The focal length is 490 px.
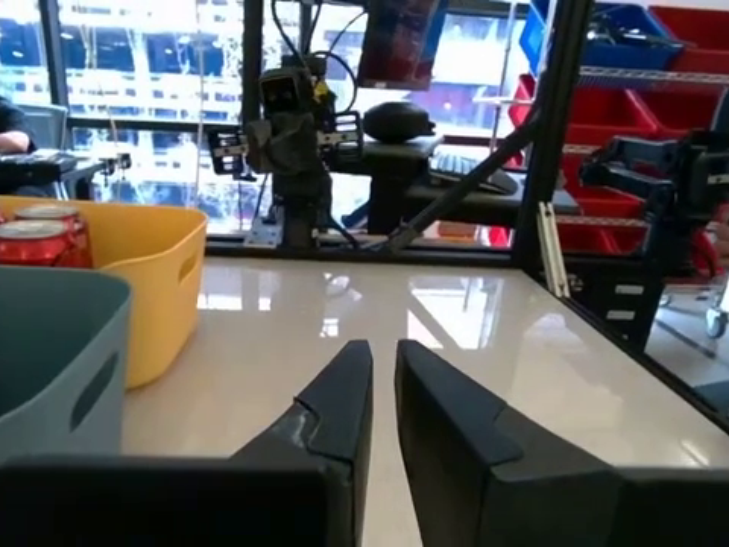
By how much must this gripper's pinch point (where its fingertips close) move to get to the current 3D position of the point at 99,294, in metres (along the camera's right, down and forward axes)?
(-0.177, -0.007, 0.201)

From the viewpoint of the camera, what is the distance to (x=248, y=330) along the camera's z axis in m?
0.53

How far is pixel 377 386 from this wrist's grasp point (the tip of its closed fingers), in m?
0.36

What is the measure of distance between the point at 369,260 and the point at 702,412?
1.548 ft

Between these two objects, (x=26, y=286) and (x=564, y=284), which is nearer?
(x=26, y=286)

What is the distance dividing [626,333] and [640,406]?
50.4 centimetres

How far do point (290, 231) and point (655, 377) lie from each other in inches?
20.15

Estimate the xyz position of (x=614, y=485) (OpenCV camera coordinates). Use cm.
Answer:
(1.7, 1.5, 3.6)

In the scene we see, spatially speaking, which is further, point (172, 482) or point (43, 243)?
point (43, 243)

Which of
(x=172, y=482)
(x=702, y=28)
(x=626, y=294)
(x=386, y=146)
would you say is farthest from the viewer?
(x=702, y=28)

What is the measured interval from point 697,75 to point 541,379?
256.5cm

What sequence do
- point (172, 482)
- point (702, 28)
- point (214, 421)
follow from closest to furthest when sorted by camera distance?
point (172, 482)
point (214, 421)
point (702, 28)

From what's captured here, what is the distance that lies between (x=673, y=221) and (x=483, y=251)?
306 mm

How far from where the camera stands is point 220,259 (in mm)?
748

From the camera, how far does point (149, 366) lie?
1.313 feet

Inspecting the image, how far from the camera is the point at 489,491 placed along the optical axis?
0.182 ft

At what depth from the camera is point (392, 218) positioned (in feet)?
3.91

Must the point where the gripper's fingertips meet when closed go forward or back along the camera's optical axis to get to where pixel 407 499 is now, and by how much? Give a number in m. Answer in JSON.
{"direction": "forward", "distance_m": 0.223}

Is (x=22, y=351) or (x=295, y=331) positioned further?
(x=295, y=331)

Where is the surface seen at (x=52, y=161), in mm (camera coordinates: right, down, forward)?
(-1306, -468, 1944)

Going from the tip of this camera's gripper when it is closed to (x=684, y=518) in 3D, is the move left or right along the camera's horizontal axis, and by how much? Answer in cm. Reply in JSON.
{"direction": "right", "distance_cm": 2.2}

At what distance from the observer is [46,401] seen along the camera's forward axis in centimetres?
19.1

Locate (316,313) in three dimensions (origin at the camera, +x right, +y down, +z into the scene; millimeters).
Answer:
(-59, 49, 595)

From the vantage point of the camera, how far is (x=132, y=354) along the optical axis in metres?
0.38

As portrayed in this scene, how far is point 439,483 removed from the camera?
72 millimetres

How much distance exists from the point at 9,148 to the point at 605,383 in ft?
9.13

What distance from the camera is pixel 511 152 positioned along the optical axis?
782 millimetres
